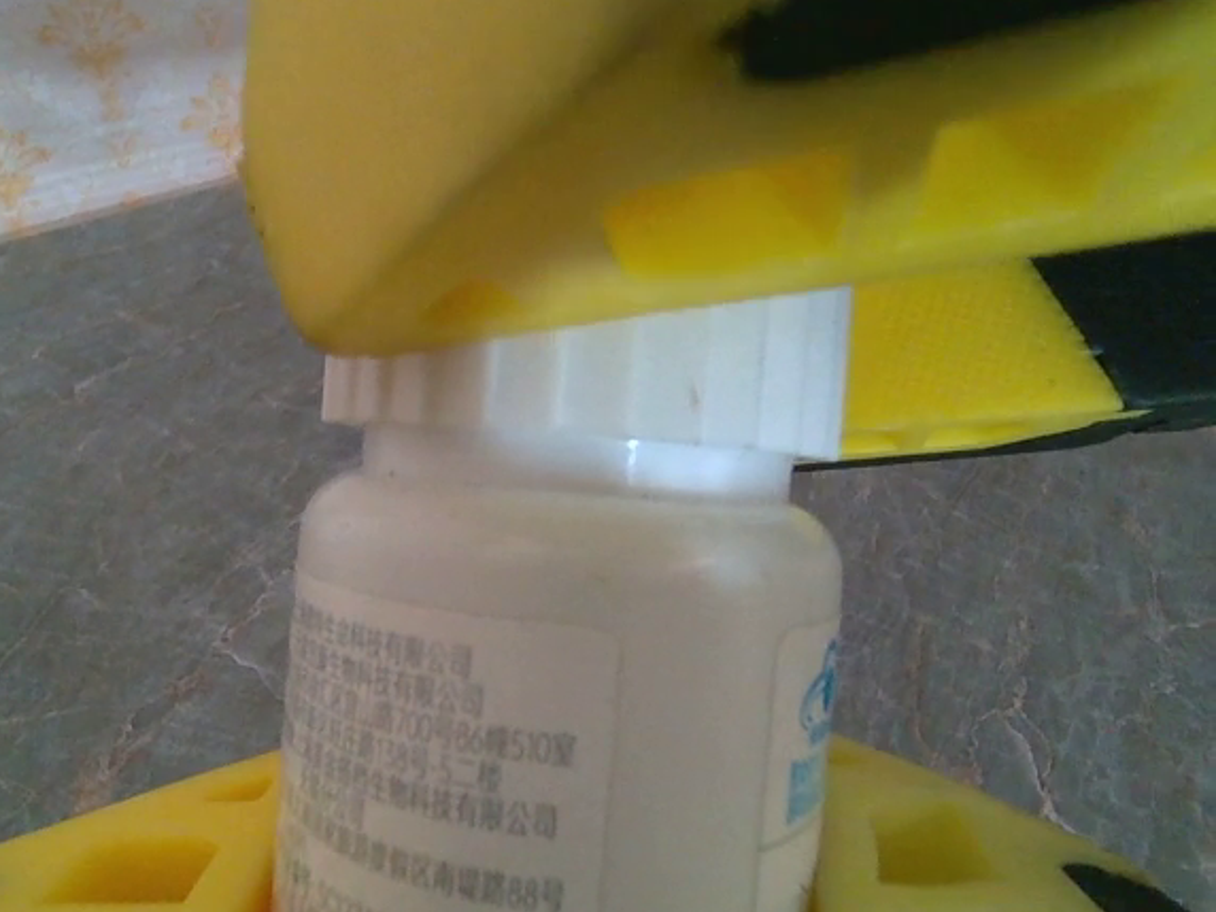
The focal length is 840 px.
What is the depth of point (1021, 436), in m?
0.087
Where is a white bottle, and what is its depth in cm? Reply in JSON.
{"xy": [562, 689], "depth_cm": 5.3}
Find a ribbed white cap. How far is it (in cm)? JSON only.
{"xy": [751, 375], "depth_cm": 5.7}
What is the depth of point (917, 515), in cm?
38.5
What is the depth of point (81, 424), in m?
0.370
